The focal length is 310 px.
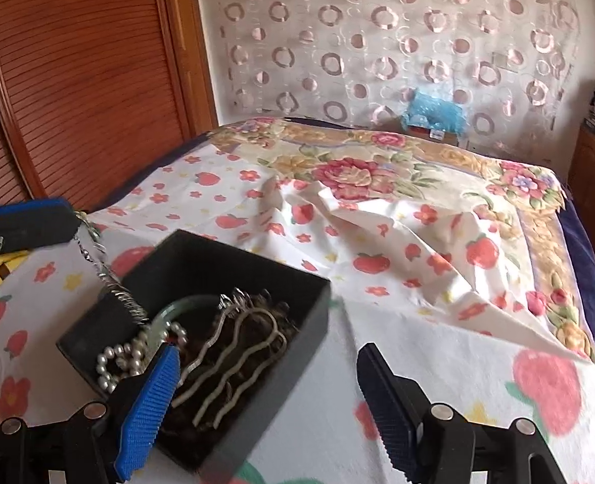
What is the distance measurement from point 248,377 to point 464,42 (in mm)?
1930

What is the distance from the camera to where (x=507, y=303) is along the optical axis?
463mm

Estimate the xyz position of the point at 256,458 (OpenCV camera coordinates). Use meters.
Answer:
(-0.021, 0.123, 0.146)

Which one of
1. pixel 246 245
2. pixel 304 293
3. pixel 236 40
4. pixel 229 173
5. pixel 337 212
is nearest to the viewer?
pixel 304 293

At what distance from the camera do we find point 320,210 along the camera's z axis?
2.591 ft

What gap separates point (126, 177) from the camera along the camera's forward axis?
0.97 meters

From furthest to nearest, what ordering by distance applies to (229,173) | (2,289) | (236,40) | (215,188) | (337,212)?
(236,40) > (229,173) > (215,188) > (337,212) > (2,289)

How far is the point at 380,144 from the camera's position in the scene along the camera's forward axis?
1134 millimetres

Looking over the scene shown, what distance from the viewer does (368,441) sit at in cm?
15.2

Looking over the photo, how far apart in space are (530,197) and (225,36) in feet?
6.53

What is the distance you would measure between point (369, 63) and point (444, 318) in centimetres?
166.9

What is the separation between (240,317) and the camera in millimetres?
194

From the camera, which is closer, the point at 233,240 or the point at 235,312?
the point at 235,312

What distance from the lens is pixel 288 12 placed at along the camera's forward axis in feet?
5.04

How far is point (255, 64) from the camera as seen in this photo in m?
1.84

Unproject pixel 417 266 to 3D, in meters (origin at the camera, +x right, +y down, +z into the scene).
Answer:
(0.235, 0.043, 0.575)

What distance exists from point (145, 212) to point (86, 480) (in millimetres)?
755

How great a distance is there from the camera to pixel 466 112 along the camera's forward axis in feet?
5.07

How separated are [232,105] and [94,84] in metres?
1.45

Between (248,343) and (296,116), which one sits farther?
(296,116)

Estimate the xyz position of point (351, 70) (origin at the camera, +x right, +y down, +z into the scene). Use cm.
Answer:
(34.5, -104.0, 167.0)

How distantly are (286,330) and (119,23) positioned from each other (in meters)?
1.13

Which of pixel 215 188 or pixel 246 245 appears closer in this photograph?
pixel 246 245
